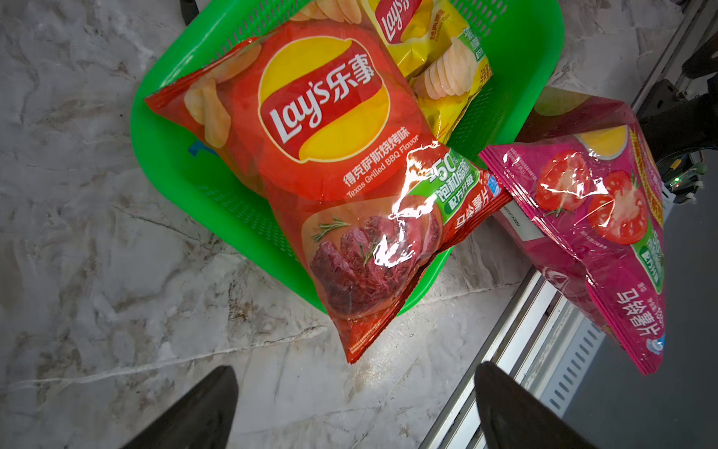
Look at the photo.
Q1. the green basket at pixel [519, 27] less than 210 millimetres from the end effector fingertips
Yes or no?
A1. no

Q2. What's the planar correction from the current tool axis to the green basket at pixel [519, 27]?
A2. right: 181 millimetres / up: 150 millimetres

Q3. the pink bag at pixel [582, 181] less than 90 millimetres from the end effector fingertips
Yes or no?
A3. no

